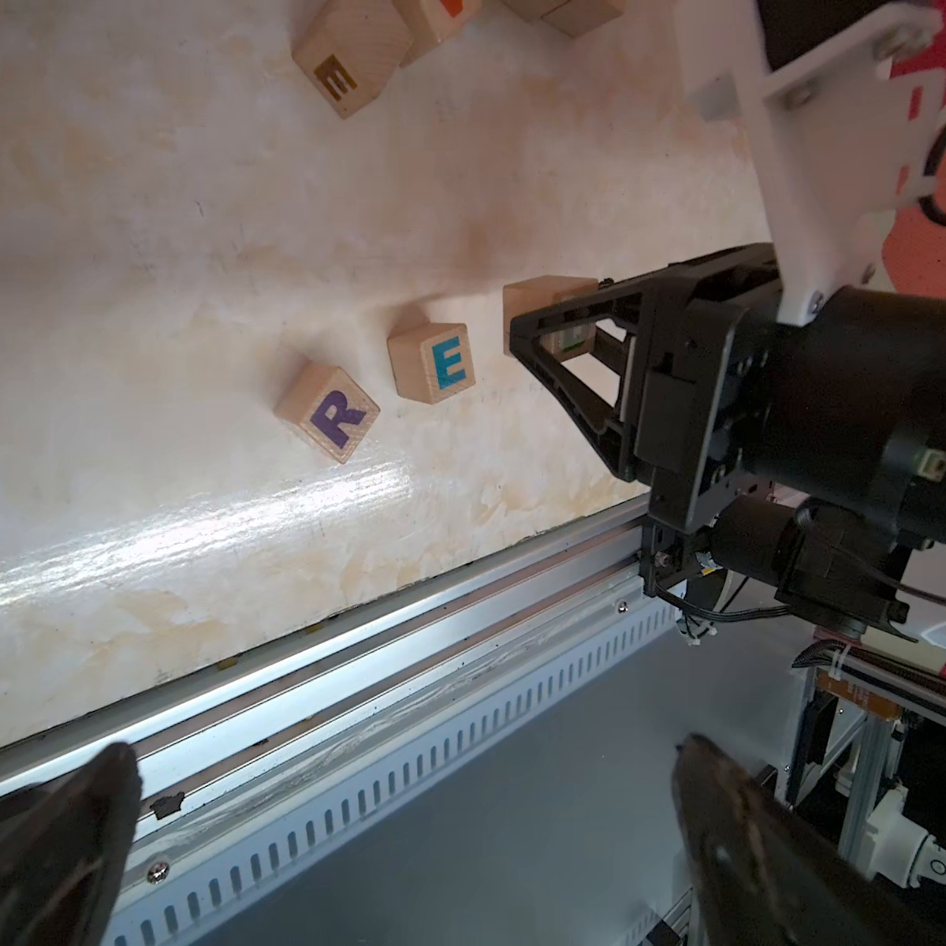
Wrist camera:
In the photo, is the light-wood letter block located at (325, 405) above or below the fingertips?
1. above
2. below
1
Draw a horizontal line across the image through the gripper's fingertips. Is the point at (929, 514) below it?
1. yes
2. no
2
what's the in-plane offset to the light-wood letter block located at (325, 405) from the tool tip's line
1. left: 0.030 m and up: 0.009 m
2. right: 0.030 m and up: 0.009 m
1
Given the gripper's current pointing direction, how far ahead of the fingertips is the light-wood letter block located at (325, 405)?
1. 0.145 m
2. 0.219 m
1
